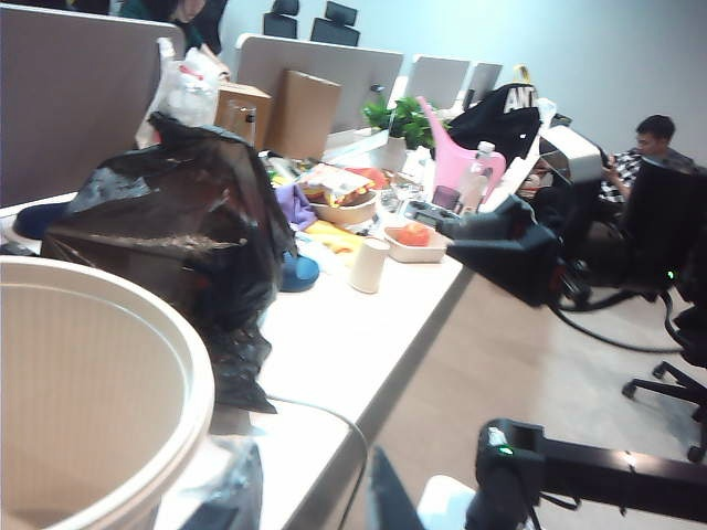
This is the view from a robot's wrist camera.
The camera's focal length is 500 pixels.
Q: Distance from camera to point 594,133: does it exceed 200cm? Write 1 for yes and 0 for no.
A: 1
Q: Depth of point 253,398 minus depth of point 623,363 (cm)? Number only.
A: -206
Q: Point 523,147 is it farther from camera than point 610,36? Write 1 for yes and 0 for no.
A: 0
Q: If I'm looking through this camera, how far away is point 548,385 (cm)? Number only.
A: 229
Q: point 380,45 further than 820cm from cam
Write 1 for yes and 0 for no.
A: 0
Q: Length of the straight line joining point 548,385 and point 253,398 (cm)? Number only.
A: 198
